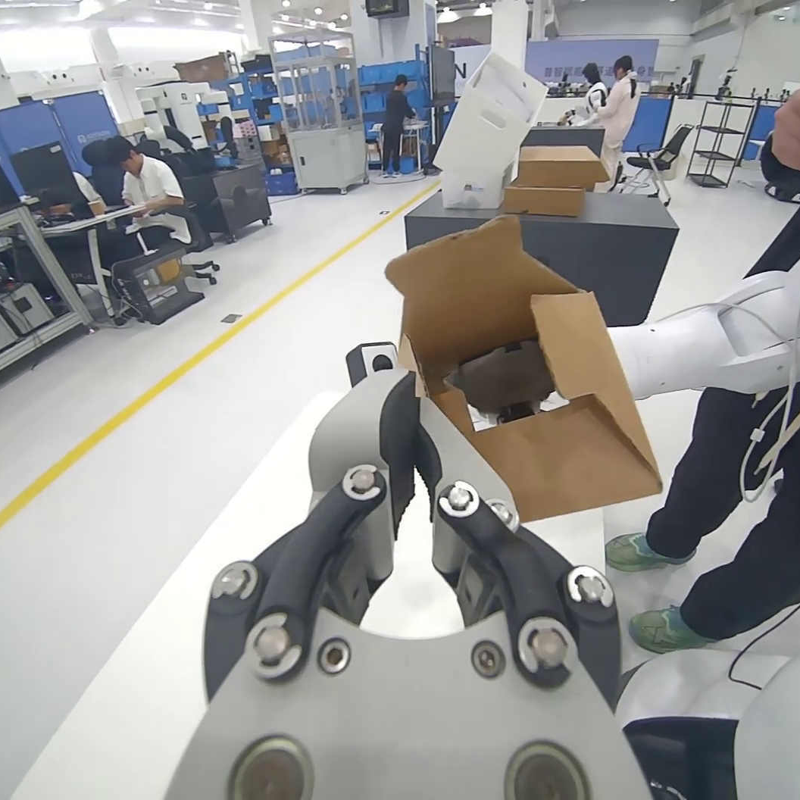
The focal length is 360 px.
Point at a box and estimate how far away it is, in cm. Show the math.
Position in the image: (545, 201)
Edge pixels: (504, 198), (583, 203)
Span in the image = √((583 − 504)² + (203 − 198)²) = 79 px
Physical span ≈ 21.5 cm
Distance = focal length × physical span ÷ span in the image = 360 × 21.5 ÷ 79 = 98.0 cm
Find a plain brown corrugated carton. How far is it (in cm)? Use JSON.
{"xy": [545, 457], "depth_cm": 13.5}
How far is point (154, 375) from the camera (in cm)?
211.5
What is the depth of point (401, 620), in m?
0.465
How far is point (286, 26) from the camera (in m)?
5.642
